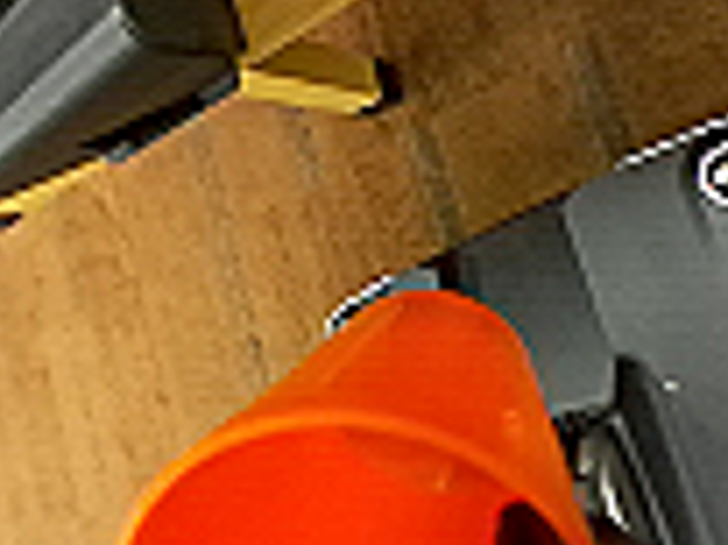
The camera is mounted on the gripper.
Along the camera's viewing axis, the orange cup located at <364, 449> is 6 in out.
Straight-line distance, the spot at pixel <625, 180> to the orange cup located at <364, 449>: 21 in.
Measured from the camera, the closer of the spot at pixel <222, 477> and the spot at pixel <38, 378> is the spot at pixel <222, 477>.
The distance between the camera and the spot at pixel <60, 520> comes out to 93 in.
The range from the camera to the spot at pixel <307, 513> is 6 in.
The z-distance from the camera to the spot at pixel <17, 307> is 98 in.
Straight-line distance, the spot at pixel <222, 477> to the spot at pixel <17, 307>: 104 in.
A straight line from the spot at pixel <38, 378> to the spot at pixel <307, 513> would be 100 in long.
